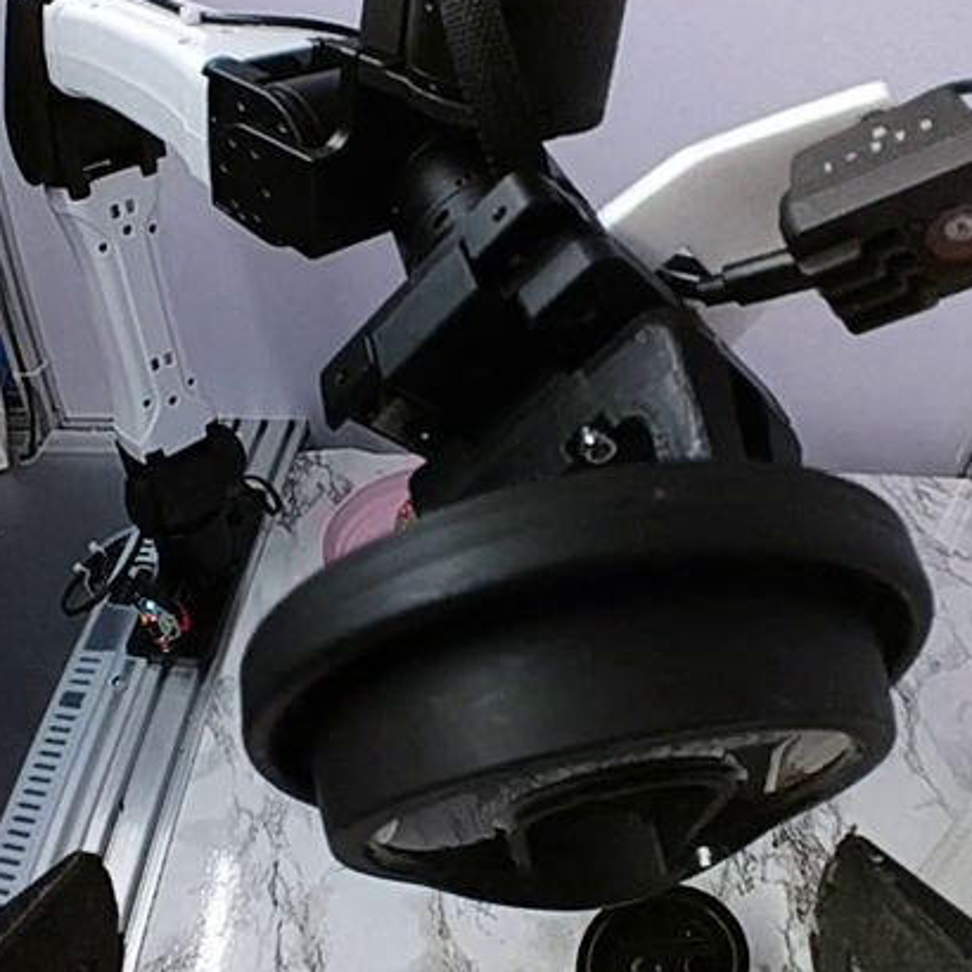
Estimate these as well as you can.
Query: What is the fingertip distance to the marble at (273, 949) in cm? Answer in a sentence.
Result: I estimate 39.6 cm.
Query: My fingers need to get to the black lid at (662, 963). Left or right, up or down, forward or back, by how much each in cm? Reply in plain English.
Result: Roughly 10.6 cm to the right, 30.0 cm down and 16.7 cm forward.
